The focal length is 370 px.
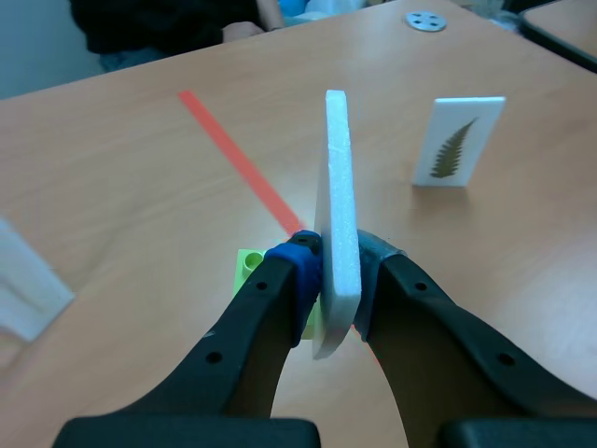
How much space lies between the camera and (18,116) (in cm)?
44.5

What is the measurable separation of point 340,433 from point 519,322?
0.185 m

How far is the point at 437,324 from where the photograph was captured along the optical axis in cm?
7.6

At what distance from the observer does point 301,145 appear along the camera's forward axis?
44.1 centimetres

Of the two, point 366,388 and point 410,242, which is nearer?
point 366,388

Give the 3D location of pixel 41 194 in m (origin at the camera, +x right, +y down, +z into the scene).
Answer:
(-0.269, -0.038, 0.375)

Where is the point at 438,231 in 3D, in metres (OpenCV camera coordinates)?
(0.141, 0.000, 0.375)

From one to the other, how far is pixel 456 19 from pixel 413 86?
0.256 m

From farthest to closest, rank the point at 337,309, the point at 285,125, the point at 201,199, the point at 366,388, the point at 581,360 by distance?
the point at 285,125, the point at 201,199, the point at 581,360, the point at 366,388, the point at 337,309

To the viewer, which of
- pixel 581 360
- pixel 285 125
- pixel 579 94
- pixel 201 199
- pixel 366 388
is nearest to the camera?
pixel 366 388

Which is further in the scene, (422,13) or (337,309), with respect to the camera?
(422,13)

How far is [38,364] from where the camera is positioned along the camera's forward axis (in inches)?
10.95

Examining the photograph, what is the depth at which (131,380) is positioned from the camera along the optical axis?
10.82 inches

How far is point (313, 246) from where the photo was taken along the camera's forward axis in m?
0.114

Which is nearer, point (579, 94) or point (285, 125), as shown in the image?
point (285, 125)

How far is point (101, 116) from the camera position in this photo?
0.452 m

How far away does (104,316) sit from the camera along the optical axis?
30.3cm

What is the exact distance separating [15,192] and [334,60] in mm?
450

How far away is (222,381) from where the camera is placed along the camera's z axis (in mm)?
63

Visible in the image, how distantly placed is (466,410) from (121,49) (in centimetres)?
86.0

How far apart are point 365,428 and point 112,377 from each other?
19.2 centimetres

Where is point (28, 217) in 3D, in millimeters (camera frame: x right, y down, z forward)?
(-269, -14, 358)

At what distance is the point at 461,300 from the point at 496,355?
0.287 m
